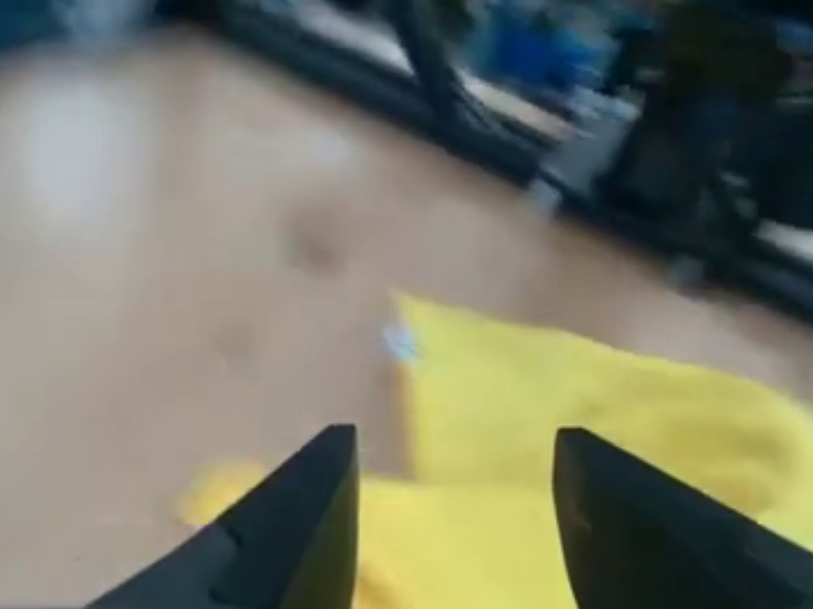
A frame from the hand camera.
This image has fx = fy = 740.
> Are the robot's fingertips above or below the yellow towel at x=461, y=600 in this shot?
The robot's fingertips appear above the yellow towel at x=461, y=600 in the shot.
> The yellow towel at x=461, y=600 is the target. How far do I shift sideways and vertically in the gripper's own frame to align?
Move 0.6 in right and 3.8 in down.
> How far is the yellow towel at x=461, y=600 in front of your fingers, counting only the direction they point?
The yellow towel at x=461, y=600 is 3.6 in ahead.
